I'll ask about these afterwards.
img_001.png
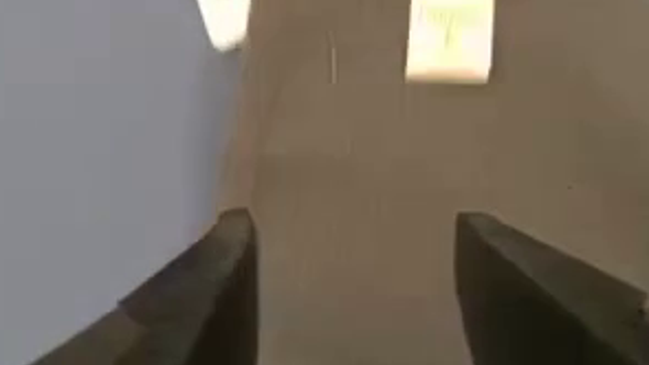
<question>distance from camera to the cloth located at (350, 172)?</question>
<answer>~196 mm</answer>
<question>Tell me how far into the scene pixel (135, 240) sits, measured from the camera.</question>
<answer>~192 mm</answer>
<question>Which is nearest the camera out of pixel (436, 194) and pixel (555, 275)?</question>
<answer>Pixel (555, 275)</answer>
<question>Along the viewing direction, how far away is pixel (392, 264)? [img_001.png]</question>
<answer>~189 mm</answer>
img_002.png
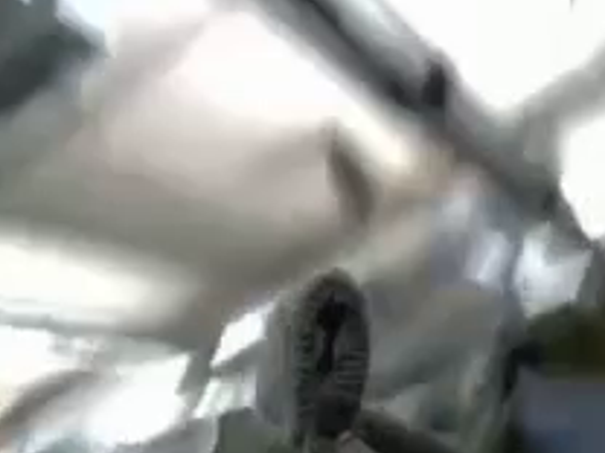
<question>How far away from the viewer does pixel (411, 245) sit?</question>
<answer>~4194 mm</answer>
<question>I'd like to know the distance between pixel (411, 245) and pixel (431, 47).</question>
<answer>~1702 mm</answer>
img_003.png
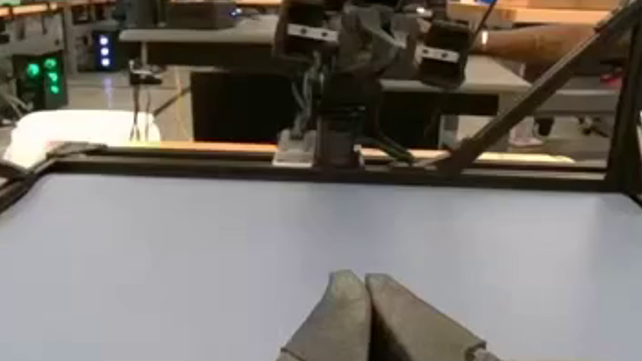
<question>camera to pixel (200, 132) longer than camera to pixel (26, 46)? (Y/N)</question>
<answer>N</answer>
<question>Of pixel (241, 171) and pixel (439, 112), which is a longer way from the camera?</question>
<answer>Pixel (439, 112)</answer>
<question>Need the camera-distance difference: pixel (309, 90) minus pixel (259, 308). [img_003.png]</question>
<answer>~278 mm</answer>
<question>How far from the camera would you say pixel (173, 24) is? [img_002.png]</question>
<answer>~2673 mm</answer>
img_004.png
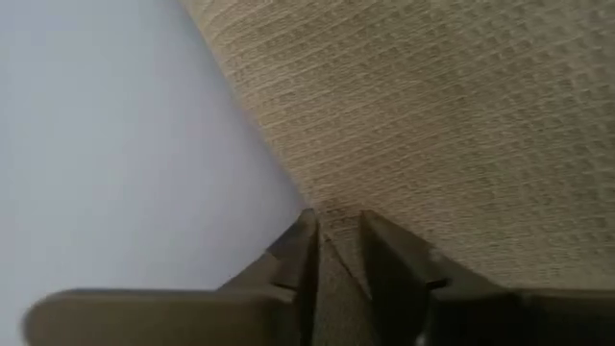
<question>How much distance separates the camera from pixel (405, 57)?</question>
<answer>~96 mm</answer>
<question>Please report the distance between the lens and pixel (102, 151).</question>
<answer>~119 mm</answer>
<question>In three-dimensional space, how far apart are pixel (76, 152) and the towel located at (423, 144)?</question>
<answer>~128 mm</answer>
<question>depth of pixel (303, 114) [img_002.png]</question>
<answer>~3229 mm</answer>
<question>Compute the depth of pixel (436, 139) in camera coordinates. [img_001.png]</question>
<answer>~198 mm</answer>
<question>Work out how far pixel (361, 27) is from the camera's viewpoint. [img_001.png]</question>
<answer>~208 mm</answer>
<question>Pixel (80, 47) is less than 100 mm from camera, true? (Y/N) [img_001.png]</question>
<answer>N</answer>
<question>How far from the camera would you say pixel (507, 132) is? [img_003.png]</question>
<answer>~761 mm</answer>
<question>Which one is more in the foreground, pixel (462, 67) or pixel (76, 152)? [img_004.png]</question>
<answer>Pixel (462, 67)</answer>
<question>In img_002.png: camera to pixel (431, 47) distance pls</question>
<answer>~2591 mm</answer>
